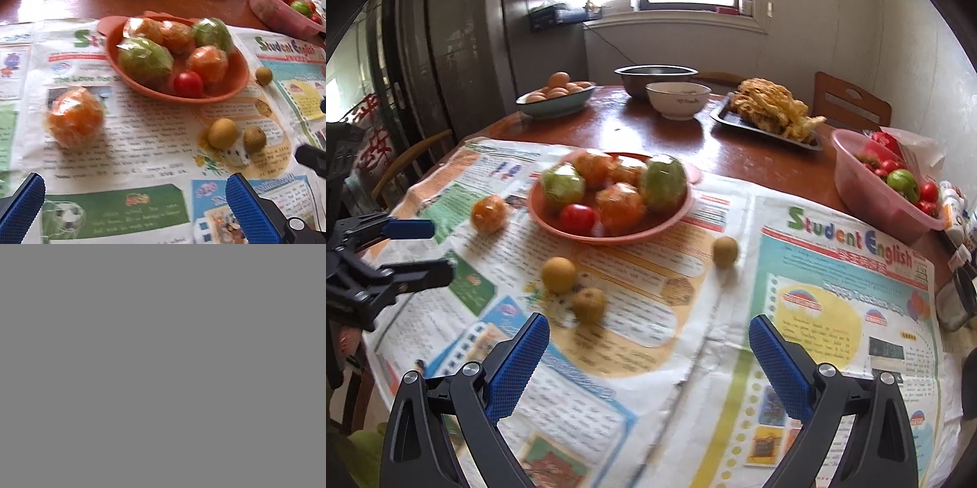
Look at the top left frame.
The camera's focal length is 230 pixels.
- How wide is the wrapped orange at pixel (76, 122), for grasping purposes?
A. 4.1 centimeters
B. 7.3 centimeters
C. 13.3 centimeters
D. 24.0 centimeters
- A
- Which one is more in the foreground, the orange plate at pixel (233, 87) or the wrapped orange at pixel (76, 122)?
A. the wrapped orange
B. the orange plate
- A
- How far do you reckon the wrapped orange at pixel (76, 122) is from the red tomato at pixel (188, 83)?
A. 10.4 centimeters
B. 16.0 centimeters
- A
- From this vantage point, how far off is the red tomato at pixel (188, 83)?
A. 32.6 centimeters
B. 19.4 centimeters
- B
